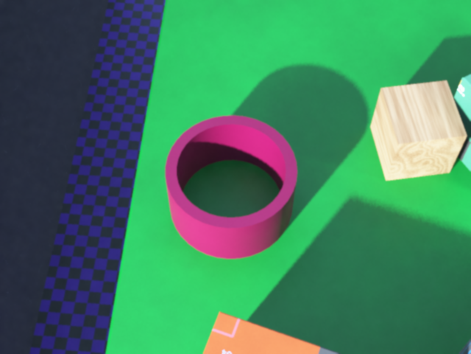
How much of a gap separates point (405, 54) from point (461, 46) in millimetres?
50

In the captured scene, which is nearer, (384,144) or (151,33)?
(384,144)

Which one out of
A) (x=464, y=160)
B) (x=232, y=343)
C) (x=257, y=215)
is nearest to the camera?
(x=232, y=343)

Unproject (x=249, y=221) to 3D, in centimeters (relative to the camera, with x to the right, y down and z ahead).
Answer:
(1.0, 3.0, 50.0)

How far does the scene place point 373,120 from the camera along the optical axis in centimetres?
58.7

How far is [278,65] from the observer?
0.631m

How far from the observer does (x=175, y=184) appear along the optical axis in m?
0.515

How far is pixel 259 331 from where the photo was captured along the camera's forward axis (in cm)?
43.5

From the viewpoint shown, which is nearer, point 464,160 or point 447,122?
point 447,122

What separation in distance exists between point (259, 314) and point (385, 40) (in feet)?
0.894

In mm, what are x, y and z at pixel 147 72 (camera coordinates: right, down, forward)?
(-209, -248, 1786)

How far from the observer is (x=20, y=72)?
127.4 cm

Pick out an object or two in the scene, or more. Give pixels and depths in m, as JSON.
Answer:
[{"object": "cube", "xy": [416, 130], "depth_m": 0.536}]

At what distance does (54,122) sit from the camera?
1.497 m

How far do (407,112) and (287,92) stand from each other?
0.111 meters

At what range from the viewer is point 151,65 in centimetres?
179.8

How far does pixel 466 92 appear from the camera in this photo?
1.761 feet
